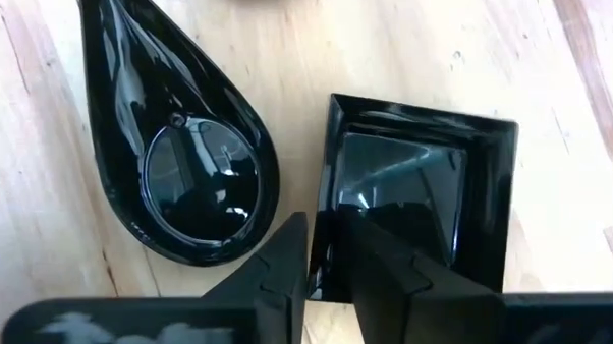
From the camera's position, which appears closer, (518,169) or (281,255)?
(281,255)

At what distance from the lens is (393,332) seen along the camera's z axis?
67 millimetres

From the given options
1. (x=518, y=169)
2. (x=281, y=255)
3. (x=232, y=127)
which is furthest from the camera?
(x=518, y=169)

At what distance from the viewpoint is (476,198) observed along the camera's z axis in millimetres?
111

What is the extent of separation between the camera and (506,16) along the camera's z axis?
125 mm

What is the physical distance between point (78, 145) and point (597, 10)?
19.6 cm

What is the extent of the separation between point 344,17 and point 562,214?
10.9 centimetres

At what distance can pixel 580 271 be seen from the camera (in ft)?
0.41

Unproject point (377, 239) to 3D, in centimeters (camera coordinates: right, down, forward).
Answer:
(1.8, 1.7, 8.3)

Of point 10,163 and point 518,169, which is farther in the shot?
point 518,169

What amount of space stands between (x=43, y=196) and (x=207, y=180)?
0.05m

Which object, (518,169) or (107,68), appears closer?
(107,68)

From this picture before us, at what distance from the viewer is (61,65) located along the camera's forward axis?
105 millimetres

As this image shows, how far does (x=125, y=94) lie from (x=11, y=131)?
0.04m

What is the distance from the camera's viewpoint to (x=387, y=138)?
111 mm

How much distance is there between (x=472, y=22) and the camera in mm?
123

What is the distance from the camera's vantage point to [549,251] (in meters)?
0.12

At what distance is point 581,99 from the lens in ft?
0.42

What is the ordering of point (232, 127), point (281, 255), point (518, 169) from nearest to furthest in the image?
point (281, 255)
point (232, 127)
point (518, 169)

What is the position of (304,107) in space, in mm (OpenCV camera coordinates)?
(-1, -22, 115)

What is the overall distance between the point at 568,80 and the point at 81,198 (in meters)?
0.18

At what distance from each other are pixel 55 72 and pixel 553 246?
0.607 feet

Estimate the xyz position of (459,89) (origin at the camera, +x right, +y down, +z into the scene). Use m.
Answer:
(0.056, -0.030, 0.122)
